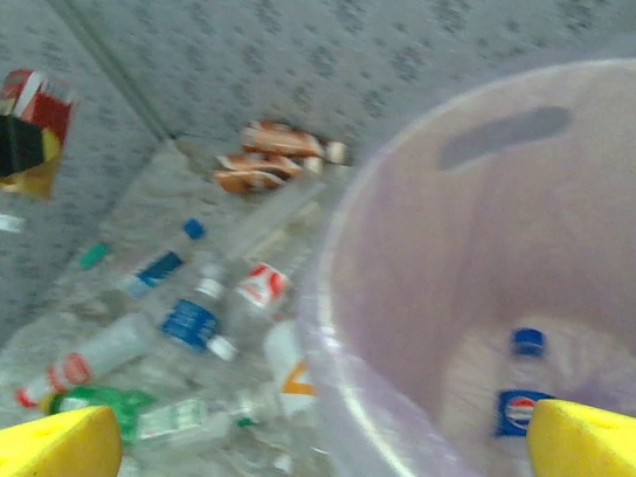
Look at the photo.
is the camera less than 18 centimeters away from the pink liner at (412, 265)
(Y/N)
N
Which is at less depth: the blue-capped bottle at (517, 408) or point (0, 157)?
The blue-capped bottle at (517, 408)
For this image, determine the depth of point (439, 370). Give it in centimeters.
Around 44.4 centimeters
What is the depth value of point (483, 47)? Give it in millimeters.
Around 474 millimeters
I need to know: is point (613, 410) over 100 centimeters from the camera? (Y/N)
N
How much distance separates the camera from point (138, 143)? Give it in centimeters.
Around 90.1 centimeters
